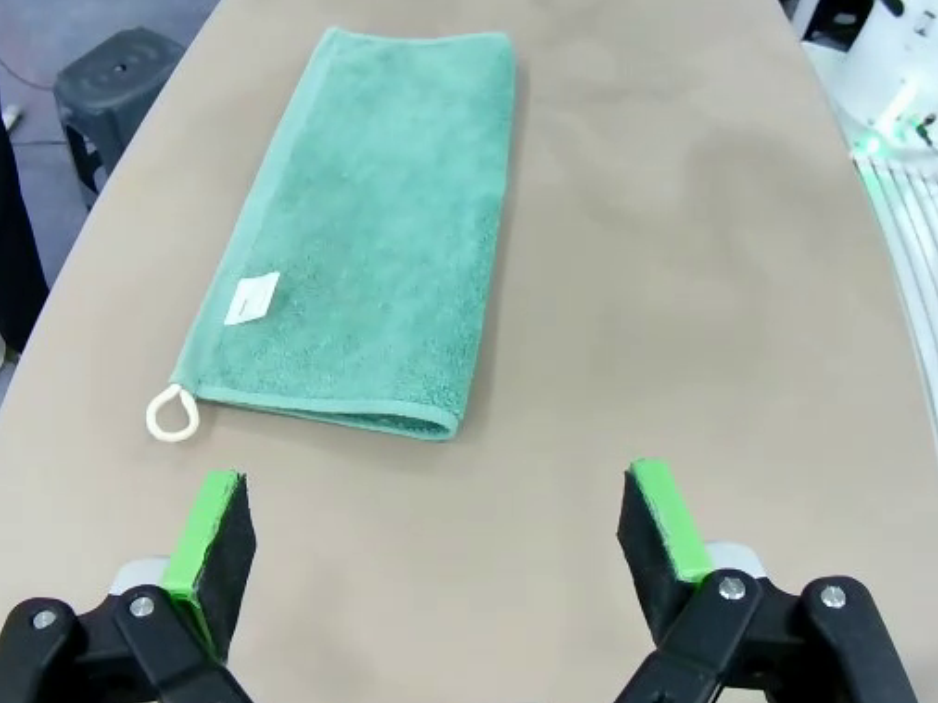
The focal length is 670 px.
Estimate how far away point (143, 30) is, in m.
1.272
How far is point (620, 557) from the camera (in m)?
0.315
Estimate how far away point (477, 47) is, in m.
0.525
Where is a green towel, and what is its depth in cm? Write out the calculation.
Location: (373, 203)
Edges: (237, 222), (492, 262)
Span in pixels = sqrt((492 - 237)**2 + (262 - 222)**2) = 258 px
Physical span ~ 16.8 cm
Depth = focal length * physical span / span in pixels = 670 * 16.8 / 258 = 43.6 cm
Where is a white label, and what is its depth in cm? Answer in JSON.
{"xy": [254, 293], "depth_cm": 39.3}
